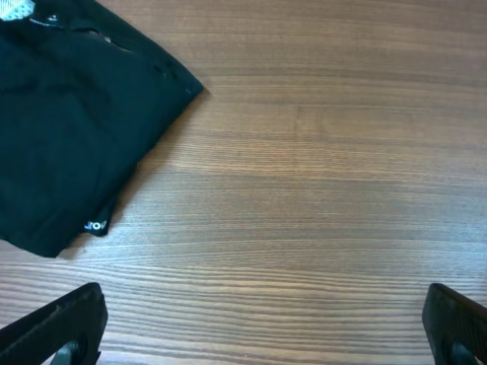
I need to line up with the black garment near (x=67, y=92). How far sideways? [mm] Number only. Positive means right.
-219
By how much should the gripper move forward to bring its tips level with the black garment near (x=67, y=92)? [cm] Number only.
29.4
